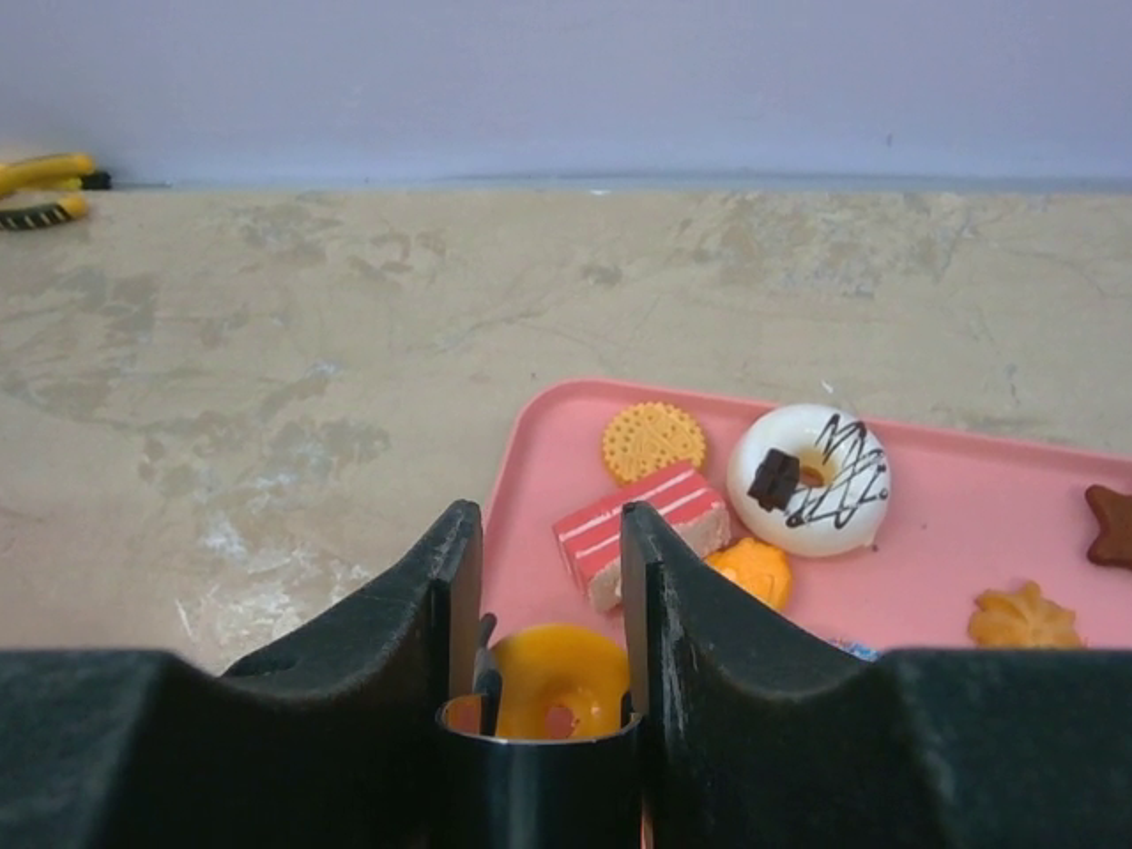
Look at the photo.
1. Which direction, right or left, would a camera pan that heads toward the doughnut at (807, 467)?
right
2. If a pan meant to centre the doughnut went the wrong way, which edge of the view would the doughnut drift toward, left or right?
right
